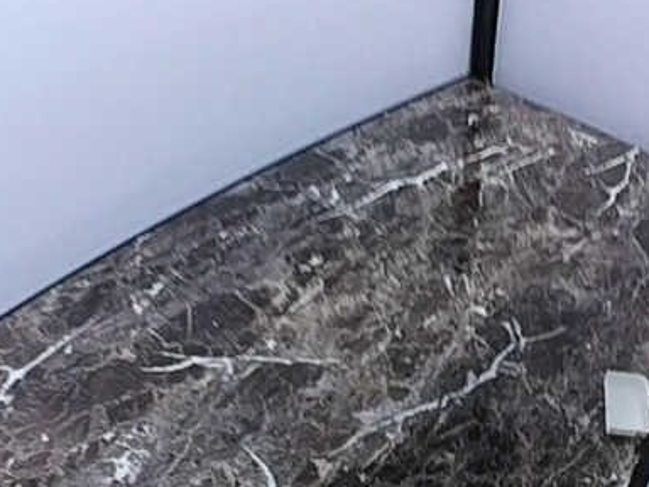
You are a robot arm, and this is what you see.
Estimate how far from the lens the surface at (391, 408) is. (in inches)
The camera is 16.7 in from the surface at (391, 408).

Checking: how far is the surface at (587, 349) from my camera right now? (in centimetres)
I'd estimate 44.6 cm.

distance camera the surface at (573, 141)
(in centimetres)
Its depth is about 70.9 cm.

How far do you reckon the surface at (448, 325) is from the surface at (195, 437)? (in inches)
9.0 in or so.

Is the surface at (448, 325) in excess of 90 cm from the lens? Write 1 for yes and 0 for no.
0

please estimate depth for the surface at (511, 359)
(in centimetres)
It's 44.8 cm away.

